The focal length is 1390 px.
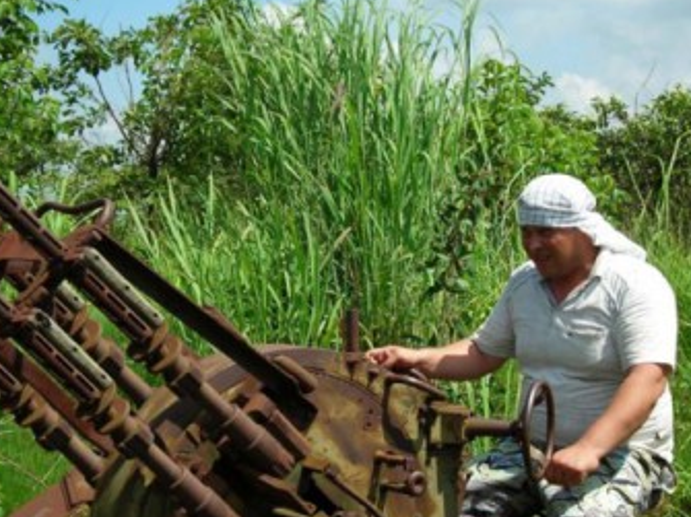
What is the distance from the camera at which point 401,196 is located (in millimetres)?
7251

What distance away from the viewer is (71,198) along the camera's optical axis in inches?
449

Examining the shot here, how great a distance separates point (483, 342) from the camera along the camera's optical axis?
17.4ft

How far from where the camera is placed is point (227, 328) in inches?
162

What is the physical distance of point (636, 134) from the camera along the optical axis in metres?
21.5

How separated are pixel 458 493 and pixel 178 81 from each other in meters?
11.1

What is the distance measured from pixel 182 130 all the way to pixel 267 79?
23.4 ft

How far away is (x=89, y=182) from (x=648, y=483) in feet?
36.3

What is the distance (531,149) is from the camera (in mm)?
7839

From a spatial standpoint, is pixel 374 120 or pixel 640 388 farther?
pixel 374 120

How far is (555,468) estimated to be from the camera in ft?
14.4

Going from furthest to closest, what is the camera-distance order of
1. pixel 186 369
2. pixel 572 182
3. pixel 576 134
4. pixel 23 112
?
1. pixel 23 112
2. pixel 576 134
3. pixel 572 182
4. pixel 186 369

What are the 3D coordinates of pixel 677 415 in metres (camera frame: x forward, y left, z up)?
(7.12, -1.68, -0.80)

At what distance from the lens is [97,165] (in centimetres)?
1759

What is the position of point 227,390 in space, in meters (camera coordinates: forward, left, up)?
(4.20, 0.36, -0.40)

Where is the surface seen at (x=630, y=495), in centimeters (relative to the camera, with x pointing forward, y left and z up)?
(474, -97, -81)

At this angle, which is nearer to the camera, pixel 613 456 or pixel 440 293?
pixel 613 456

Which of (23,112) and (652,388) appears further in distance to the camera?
(23,112)

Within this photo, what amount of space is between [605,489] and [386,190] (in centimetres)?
290

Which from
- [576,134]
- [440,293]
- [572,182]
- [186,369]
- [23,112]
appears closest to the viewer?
[186,369]

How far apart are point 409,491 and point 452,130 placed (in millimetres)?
3466

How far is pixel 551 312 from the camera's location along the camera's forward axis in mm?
4965

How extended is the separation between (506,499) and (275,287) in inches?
100
